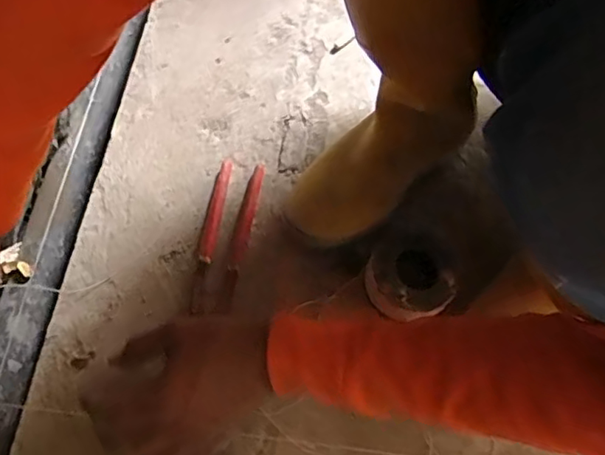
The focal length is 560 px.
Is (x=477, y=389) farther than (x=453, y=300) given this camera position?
No

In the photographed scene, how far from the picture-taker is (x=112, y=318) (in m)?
0.544

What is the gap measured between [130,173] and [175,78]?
13.5 centimetres

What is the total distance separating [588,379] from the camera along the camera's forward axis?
340 millimetres

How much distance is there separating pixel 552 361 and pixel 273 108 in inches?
16.61

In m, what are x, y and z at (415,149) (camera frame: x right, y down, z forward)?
(0.112, -0.077, 0.554)

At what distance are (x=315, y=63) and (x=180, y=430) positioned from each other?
455 millimetres

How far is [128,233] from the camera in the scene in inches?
22.67

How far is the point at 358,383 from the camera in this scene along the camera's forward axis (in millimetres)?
380

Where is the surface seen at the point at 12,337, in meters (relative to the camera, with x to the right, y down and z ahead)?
(-0.292, 0.111, 0.563)

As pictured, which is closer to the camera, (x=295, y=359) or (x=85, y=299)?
(x=295, y=359)

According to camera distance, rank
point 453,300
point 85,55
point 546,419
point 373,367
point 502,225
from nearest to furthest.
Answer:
point 85,55
point 546,419
point 373,367
point 453,300
point 502,225

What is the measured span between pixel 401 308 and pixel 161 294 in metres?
0.239

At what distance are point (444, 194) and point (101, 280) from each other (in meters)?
0.367

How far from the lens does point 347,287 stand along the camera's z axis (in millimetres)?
566

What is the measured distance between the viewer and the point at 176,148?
2.057 ft

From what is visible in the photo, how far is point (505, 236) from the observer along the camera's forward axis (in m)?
0.570

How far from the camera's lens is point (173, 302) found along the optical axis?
56.5cm

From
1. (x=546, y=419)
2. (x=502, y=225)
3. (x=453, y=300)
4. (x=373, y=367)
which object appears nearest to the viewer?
(x=546, y=419)

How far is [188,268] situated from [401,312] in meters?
0.223

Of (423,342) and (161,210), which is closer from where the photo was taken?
(423,342)

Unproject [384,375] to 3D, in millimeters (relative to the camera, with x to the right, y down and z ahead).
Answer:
(56, 100, 378)

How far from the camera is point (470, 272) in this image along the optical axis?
1.777 feet
